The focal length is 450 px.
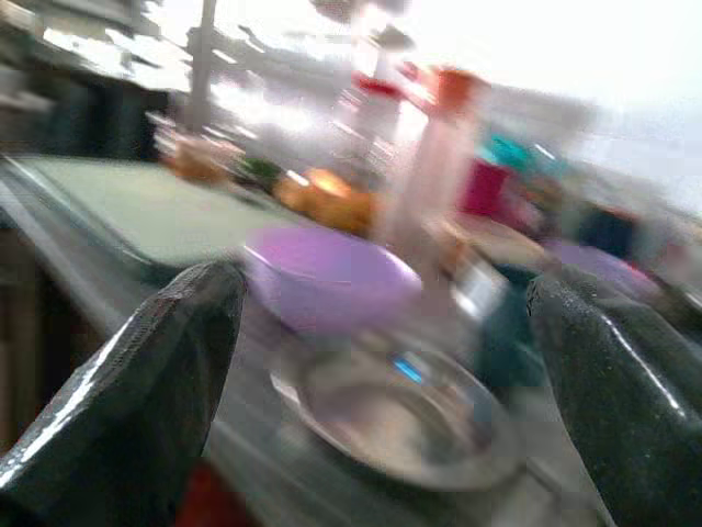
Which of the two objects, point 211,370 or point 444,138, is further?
point 444,138

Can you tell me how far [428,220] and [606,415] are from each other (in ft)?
1.552

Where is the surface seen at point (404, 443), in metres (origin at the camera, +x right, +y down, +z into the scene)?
(0.032, 0.110, 0.265)

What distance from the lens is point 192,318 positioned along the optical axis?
71 millimetres

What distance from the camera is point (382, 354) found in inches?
13.32

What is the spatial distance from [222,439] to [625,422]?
0.217 metres

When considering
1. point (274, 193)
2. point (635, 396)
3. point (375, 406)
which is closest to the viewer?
point (635, 396)

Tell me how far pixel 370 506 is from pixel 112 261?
1.039 feet

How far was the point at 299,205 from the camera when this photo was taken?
2.252 feet

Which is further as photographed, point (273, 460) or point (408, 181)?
point (408, 181)

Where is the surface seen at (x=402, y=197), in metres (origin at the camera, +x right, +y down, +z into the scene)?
(0.060, -0.072, 0.528)

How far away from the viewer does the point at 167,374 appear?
0.064 meters

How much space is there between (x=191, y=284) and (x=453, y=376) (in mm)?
261

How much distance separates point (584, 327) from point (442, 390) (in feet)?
0.800

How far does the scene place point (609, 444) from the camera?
0.072 m

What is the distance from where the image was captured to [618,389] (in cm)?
6.8

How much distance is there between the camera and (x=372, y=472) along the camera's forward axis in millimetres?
241

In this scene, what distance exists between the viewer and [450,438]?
0.272 meters

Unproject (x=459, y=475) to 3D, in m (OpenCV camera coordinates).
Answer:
(0.058, 0.118, 0.240)

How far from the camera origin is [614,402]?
0.227 ft

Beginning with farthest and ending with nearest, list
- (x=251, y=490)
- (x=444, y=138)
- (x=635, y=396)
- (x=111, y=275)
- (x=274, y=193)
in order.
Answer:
(x=274, y=193) → (x=444, y=138) → (x=111, y=275) → (x=251, y=490) → (x=635, y=396)

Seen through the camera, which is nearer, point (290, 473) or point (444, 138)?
point (290, 473)
